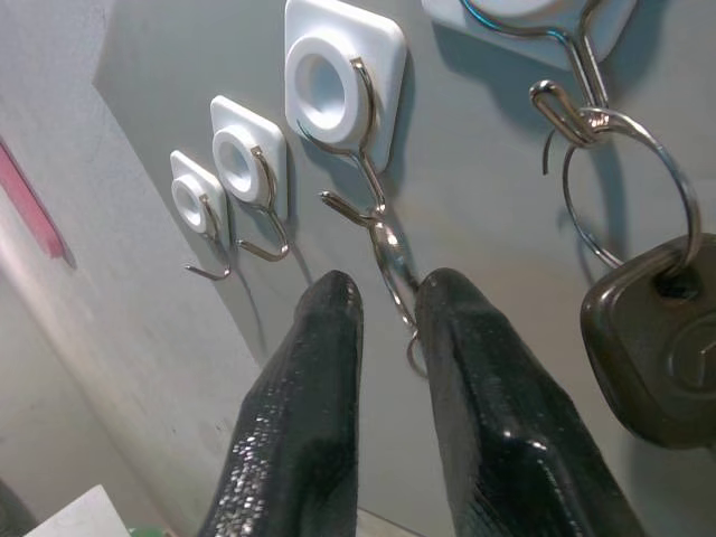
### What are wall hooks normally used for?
Hanging things up

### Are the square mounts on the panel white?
Yes, they're white

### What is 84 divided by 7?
12

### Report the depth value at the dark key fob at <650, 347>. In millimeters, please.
76

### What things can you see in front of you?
Metal hooks on white mounts, metal rings, a dark fob, your black gripper fingers

